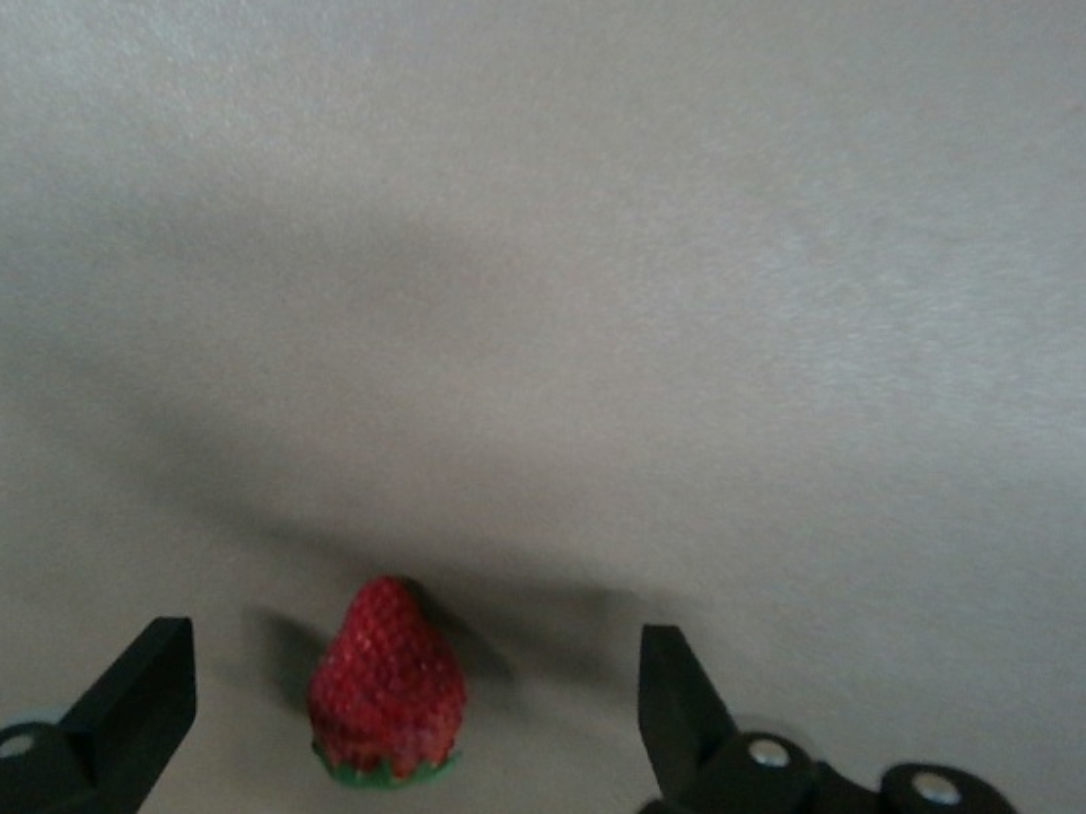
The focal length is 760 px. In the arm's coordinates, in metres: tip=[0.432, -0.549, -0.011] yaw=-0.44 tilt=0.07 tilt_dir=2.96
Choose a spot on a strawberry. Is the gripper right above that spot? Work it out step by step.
Strawberry: pixel (388, 683)
Going straight down, the gripper lands at: (418, 666)
Error right in the image ≈ -0.003 m
Error up in the image ≈ 0.008 m, after correcting for the viewing angle (in raw pixels, the point is below the landing spot)
Image right, in the arm's axes = (cos(yaw), sin(yaw)) = (cos(-0.44), sin(-0.44)) = (0.905, -0.426)
Image up, in the arm's axes = (-sin(yaw), cos(yaw)) = (0.426, 0.905)
Move = error right × image right + error up × image up = -0.003 × (0.905, -0.426) + 0.008 × (0.426, 0.905) = (0.001, 0.009) m
Goal = tip + move = (0.432, -0.549) + (0.001, 0.009) = (0.433, -0.540) m
Length of the move = √(0.001² + 0.009²) = 0.009 m
Lined up (within 0.02 m)? 0.009 < 0.02, so yes
